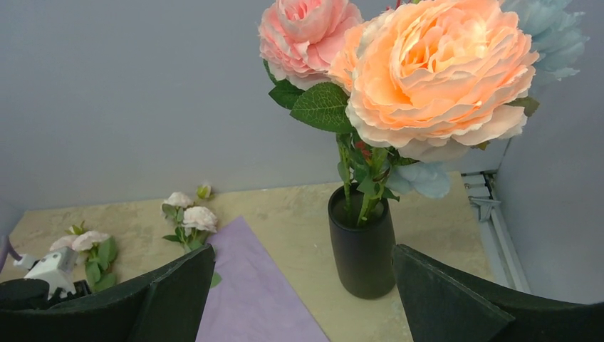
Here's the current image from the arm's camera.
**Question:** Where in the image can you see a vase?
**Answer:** (x=362, y=250)

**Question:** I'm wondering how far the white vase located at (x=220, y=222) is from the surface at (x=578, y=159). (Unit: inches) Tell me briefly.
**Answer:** There isn't a white vase in this view.

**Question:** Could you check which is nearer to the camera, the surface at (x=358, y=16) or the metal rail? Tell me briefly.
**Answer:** The surface at (x=358, y=16), by the look of it.

